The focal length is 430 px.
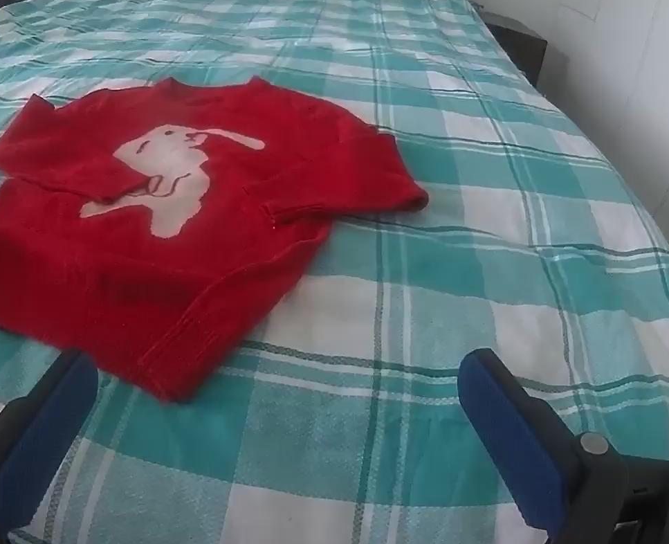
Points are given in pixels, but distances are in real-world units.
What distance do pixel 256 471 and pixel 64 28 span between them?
3.574 ft

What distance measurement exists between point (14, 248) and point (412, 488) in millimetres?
345

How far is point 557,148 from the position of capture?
0.525m

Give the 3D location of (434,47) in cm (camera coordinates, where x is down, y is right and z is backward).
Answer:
(-50.1, 24.2, -86.0)

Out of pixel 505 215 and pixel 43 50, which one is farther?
pixel 43 50

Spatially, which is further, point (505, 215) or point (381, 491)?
point (505, 215)

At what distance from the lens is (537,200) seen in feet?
1.476

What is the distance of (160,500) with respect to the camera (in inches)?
8.01

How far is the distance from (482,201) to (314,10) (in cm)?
90.2

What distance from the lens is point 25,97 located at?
1.635 ft

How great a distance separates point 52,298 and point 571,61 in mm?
2072

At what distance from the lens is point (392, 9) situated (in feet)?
3.701

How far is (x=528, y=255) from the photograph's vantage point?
0.399 meters

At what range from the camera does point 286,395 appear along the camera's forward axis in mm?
264

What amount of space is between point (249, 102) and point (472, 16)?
1069 millimetres

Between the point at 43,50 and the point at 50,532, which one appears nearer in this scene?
the point at 50,532

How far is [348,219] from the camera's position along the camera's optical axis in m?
0.396

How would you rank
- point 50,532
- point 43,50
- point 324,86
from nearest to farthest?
point 50,532, point 324,86, point 43,50

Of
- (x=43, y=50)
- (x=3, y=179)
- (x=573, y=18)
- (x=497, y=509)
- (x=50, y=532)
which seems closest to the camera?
(x=50, y=532)

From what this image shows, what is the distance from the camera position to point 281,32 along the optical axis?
0.839 meters

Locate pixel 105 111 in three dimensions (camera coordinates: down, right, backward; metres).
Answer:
(-0.209, -0.299, -0.475)

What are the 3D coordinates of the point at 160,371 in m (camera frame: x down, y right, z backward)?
(0.065, -0.108, -0.249)

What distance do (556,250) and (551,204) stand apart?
71 millimetres
